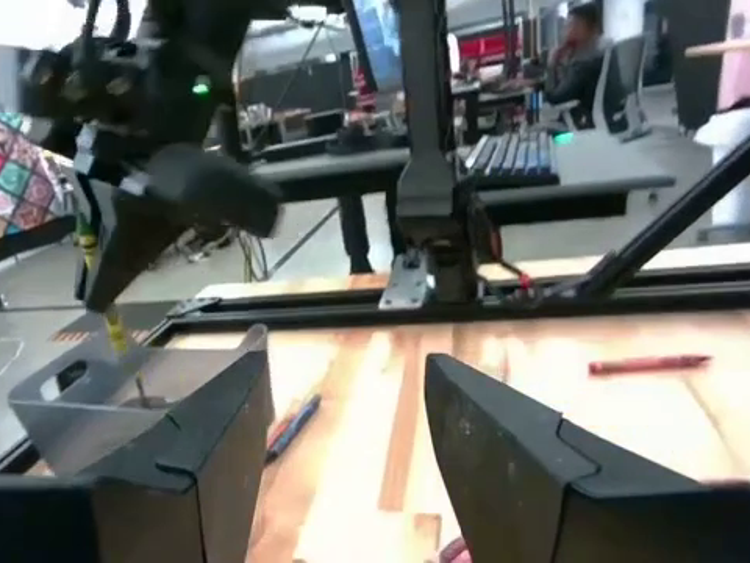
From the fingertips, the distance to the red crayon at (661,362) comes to 42.5 cm.
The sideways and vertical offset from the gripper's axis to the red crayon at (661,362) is 28.8 cm right and 14.7 cm down.
